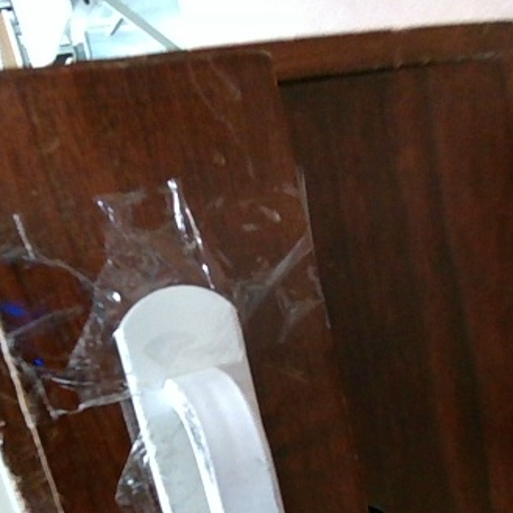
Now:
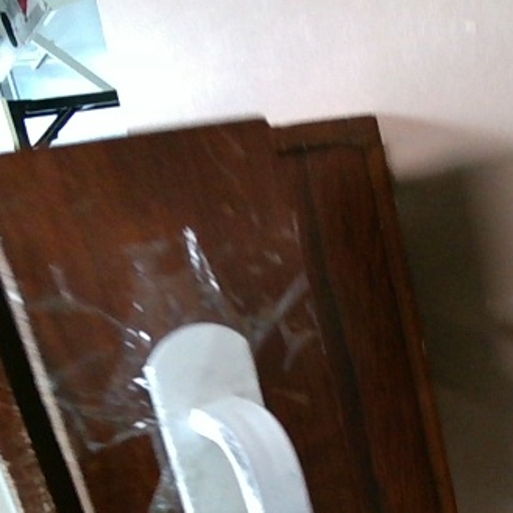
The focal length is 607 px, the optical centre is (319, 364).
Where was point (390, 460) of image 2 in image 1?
[510, 483]
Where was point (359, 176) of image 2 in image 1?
[495, 106]
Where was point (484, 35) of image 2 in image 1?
out of view
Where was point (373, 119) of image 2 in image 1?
out of view
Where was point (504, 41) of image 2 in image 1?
out of view
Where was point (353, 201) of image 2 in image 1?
[485, 140]
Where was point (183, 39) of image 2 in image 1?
out of view
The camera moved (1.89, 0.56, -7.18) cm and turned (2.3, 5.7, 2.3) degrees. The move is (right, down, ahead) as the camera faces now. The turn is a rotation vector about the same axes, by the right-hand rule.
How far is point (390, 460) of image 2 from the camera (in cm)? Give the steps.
In image 1: (510, 483)
Lens distortion: small
Corrected for the turn = (510, 483) rotated by (-2.3, -5.7, -2.3) degrees = (452, 499)
Disparity in x = 452 - 390 = 62 px
Pixels from centre = 452 - 319 = 133 px
Depth = (focal length * move right - pixels from centre * move ahead) / disparity = (607 * 1.89 - 133 * (-7.18)) / 62 = (1147.23 - (-954.94)) / 62 = 2102.17 / 62 = 33.9 cm
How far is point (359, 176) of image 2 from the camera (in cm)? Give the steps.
In image 1: (495, 106)
Lens distortion: small
Corrected for the turn = (495, 106) rotated by (-2.3, -5.7, -2.3) degrees = (419, 134)
Disparity in x = 419 - 359 = 60 px
Pixels from centre = 419 - 319 = 100 px
Depth = (focal length * move right - pixels from centre * move ahead) / disparity = (607 * 1.89 - 100 * (-7.18)) / 60 = (1147.23 - (-718)) / 60 = 1865.23 / 60 = 31.1 cm
